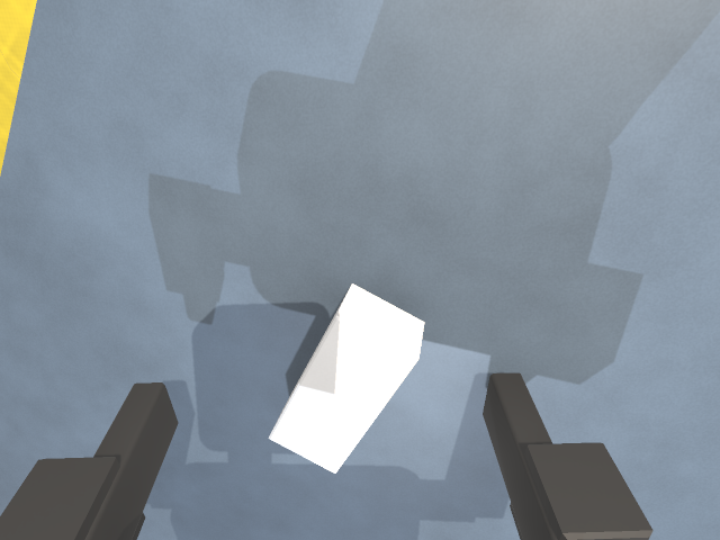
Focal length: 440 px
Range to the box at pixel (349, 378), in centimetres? 14 cm from the camera.
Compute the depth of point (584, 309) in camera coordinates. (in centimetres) 14 cm or so.
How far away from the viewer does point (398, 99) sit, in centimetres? Close to 13 cm.
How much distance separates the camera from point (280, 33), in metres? Roughly 0.12 m from the viewpoint.
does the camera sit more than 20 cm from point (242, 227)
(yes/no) no
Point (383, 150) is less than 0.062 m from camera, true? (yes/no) no
